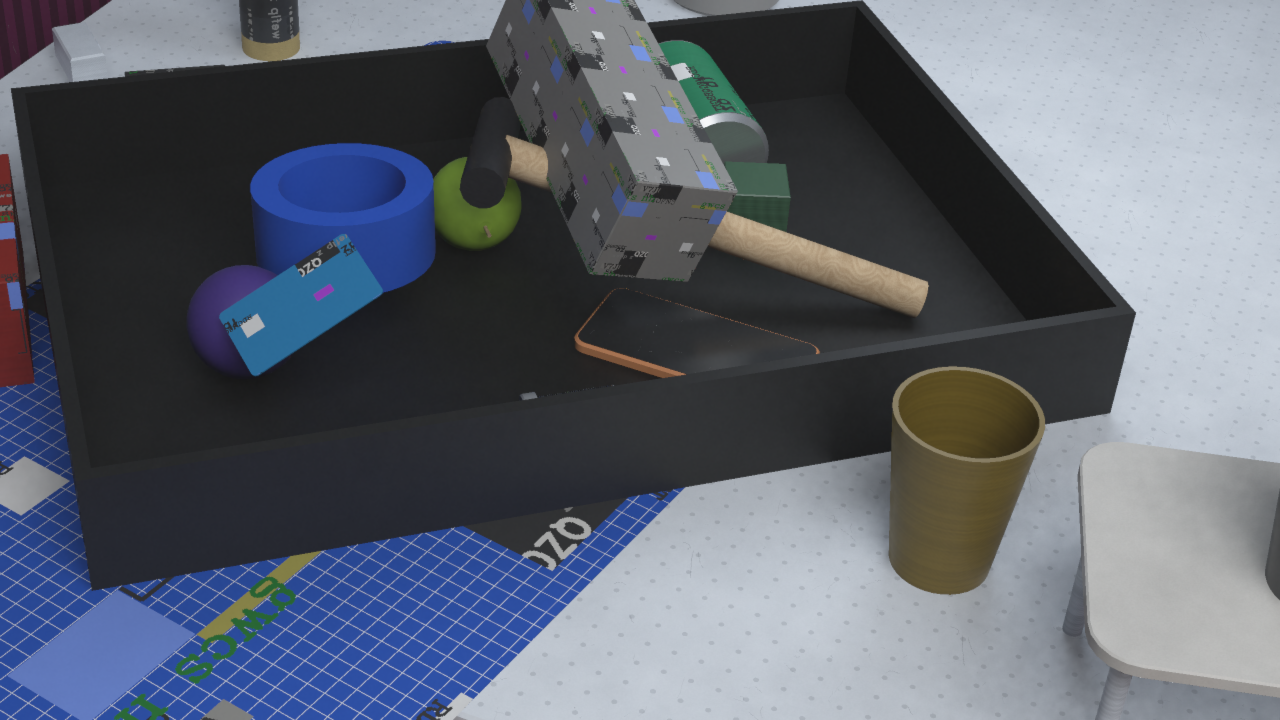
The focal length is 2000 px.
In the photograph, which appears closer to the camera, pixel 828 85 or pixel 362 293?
pixel 362 293

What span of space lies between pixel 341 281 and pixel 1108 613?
467 millimetres

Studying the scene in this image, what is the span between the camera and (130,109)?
51.87 inches

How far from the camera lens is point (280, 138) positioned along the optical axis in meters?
1.366

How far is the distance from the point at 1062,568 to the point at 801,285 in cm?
28.5

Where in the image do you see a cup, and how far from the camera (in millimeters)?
(953, 491), 1019 millimeters

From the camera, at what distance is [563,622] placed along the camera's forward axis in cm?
104.0

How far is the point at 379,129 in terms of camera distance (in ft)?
4.551

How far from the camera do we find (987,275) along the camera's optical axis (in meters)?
1.314

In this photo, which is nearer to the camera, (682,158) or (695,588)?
(695,588)

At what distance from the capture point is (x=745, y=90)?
1466 millimetres

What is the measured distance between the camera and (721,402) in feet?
3.612

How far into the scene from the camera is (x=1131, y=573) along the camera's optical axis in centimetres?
92.2

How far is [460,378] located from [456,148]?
0.861 feet

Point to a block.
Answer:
(79, 53)

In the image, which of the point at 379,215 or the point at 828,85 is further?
the point at 828,85

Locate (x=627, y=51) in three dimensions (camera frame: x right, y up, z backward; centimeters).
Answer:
(-0.8, 18.9, -122.5)

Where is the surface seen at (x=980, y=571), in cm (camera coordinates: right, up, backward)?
(18.2, -11.3, -106.9)

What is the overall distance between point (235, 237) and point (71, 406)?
11.06 inches
